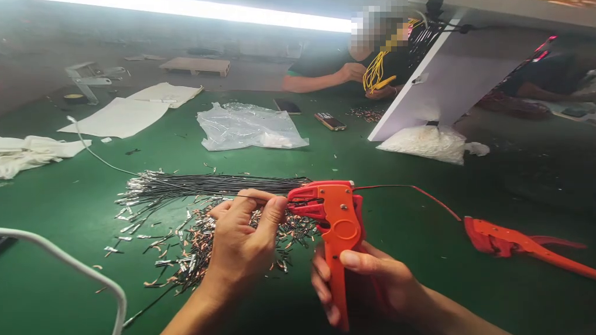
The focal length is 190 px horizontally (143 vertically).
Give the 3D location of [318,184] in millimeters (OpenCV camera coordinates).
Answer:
(21, 23, 200)

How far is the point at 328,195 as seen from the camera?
7.73 inches

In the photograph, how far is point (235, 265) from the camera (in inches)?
6.05

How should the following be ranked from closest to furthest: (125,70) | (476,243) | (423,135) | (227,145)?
(476,243) < (227,145) < (423,135) < (125,70)

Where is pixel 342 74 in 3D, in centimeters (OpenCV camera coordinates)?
(16.7, -47.0, 67.4)

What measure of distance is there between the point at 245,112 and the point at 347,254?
516 millimetres

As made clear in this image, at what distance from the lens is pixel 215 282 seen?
156 millimetres

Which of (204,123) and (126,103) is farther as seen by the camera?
(126,103)

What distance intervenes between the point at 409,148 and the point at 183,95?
766 mm

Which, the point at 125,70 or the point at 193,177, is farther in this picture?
the point at 125,70

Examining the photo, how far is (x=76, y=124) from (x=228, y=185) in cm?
46.5

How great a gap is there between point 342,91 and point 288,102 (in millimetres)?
362

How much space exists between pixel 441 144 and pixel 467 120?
22.69 inches

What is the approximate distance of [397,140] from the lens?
1.647ft

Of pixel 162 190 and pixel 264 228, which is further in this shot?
pixel 162 190

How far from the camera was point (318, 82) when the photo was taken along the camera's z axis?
724mm

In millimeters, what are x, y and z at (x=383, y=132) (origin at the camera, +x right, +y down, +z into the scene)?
(235, -130, 527)

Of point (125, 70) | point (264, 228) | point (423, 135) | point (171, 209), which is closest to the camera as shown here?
point (264, 228)

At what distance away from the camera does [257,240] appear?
16.1 centimetres

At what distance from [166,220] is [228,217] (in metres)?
0.18

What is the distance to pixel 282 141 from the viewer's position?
44.7cm

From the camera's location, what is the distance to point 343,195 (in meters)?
0.20

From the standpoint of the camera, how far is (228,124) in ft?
1.45
